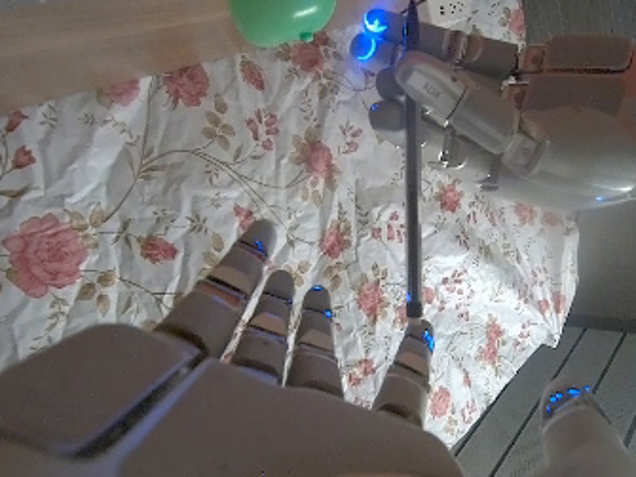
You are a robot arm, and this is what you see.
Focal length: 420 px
For the spot at pixel (259,200) and the spot at pixel (545,331), which is farther from the camera? Answer: the spot at pixel (545,331)
Which is at less depth: the spot at pixel (92,242) or the spot at pixel (591,379)? Answer: the spot at pixel (92,242)
How far from the camera would you say the spot at pixel (538,56) is? Use cm. Answer: ~26.1 centimetres
Can you estimate how far the spot at pixel (591,379) is from the spot at pixel (477,434)? Use cm. Answer: ~62.4 centimetres
Estimate how far from the lens the spot at pixel (477,434) is. Use cm. Answer: ~185.7 centimetres
If you stretched a string from the spot at pixel (92,242) straight to the spot at pixel (538,56), how long would it be? Use cm. Answer: ~51.0 centimetres
Camera distance of the spot at pixel (627,265)? Use cm. Answer: ~198.2 centimetres
